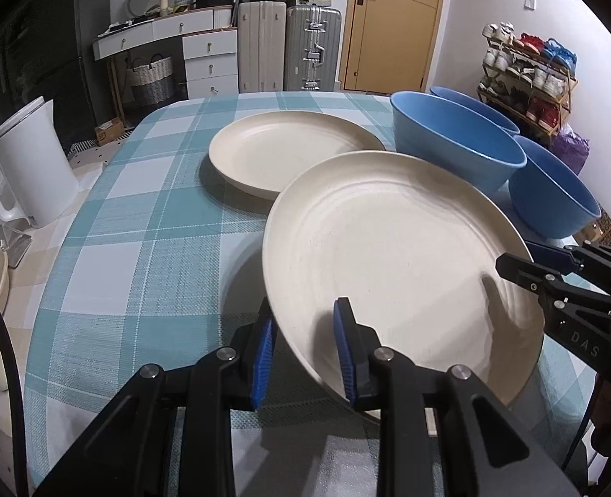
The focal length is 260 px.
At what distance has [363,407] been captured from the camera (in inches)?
2.55

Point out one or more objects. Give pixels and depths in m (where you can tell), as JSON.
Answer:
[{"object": "shoe rack", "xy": [531, 80]}, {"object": "white kettle", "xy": [29, 164]}, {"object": "checked tablecloth", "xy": [146, 226], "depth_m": 0.237}, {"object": "large cream plate", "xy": [397, 247], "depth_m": 0.193}]

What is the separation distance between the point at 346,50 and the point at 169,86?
180.6 centimetres

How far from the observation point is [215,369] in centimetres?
6.8

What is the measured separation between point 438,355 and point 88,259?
0.330m

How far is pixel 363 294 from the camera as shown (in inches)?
6.55

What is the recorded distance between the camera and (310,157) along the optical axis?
0.329 m

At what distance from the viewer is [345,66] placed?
2.233 m

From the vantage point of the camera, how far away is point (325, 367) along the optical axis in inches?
4.71

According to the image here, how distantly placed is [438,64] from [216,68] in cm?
257.0

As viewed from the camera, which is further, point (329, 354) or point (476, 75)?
point (476, 75)

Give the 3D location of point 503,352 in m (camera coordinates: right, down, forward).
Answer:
(0.152, 0.083, 0.142)

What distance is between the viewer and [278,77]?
1.702 meters

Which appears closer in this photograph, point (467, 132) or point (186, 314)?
point (186, 314)

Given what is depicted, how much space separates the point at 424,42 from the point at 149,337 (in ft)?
11.121

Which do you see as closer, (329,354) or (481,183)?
(329,354)

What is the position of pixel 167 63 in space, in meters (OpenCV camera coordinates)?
(-1.124, -1.470, 1.429)

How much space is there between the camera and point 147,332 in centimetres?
16.6
